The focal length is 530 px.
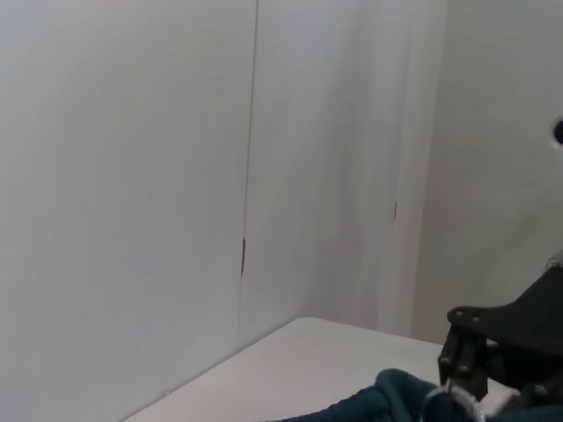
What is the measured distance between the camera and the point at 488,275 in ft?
5.296

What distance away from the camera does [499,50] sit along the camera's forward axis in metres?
1.559

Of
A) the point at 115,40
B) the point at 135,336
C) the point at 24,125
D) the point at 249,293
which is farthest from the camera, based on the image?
the point at 249,293

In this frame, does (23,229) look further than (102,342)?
No

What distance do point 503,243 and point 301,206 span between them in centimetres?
100.6

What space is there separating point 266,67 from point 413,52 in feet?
2.458

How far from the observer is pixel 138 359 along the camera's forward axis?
20.34 inches

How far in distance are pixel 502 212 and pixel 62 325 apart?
56.33 inches

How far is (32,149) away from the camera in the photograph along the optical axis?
0.379m

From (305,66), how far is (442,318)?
1.177 m

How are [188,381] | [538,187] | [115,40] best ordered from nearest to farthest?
1. [115,40]
2. [188,381]
3. [538,187]

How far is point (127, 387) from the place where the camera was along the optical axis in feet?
1.665

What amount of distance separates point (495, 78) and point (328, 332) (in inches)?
43.41

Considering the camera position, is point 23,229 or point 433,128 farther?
point 433,128

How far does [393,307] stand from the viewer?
145.7 centimetres

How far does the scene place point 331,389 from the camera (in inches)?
24.56

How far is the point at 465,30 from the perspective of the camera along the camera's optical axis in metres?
1.599

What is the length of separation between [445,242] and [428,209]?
113 mm

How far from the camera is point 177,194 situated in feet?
1.752

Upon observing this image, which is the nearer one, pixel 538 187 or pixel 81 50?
pixel 81 50

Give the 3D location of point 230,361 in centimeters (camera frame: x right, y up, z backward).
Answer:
(-5.7, -18.4, -66.8)

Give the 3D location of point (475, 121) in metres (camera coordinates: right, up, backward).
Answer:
(0.593, 0.274, -1.605)

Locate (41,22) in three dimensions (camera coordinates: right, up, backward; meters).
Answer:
(-0.161, 0.132, -0.373)
